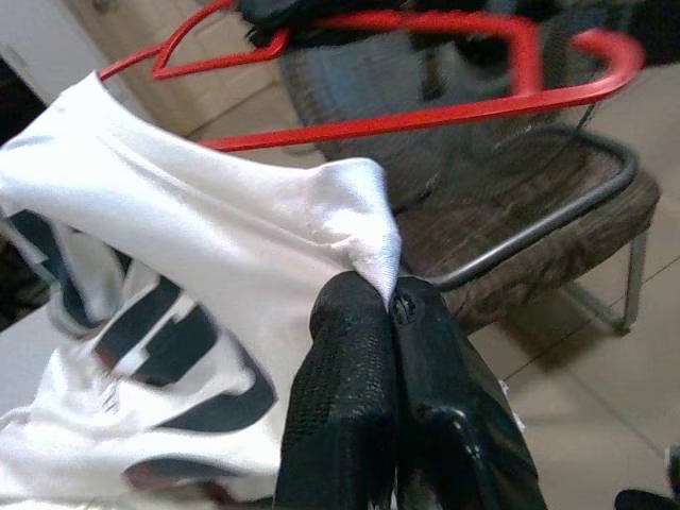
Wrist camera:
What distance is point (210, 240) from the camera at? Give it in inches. Its depth is about 4.8 in.
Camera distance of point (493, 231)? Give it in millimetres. Close to 687 mm.
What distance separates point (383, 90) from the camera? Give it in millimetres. It's about 525 mm away.
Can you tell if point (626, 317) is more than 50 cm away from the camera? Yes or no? yes
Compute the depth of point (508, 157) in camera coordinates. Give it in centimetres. Maybe 76.2 cm.
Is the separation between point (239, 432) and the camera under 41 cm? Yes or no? yes
